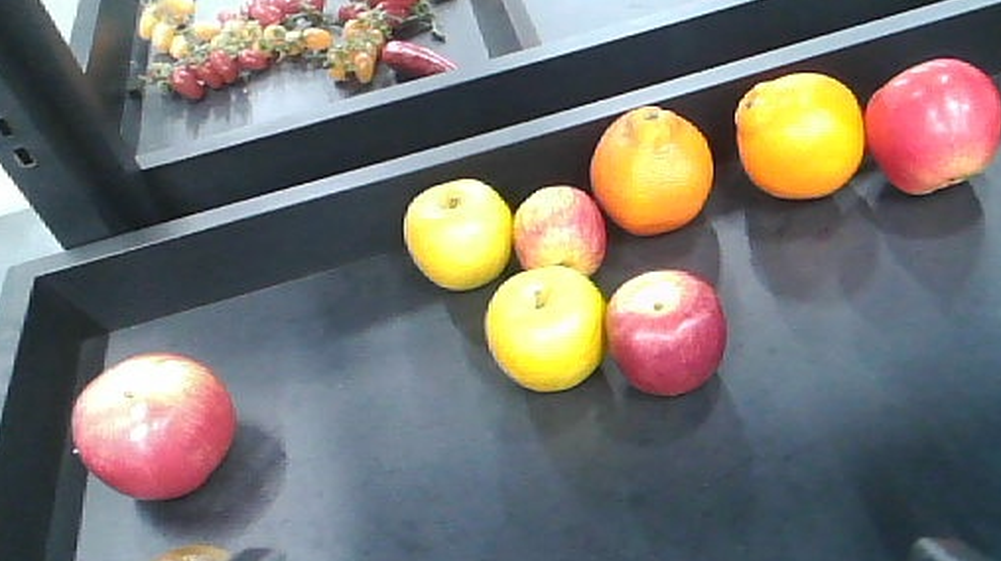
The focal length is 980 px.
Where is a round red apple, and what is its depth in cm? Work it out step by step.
Pixel: (156, 418)
Edge pixels: (102, 372), (208, 477)
Size in pixels = √((208 − 102)² + (477 − 372)²) = 149 px
True size ≈ 9.4 cm
Depth = focal length × true size ÷ size in pixels = 980 × 9.4 ÷ 149 = 61.8 cm
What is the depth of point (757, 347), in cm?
66.4
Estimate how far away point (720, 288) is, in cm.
70.9
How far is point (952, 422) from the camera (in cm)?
59.8
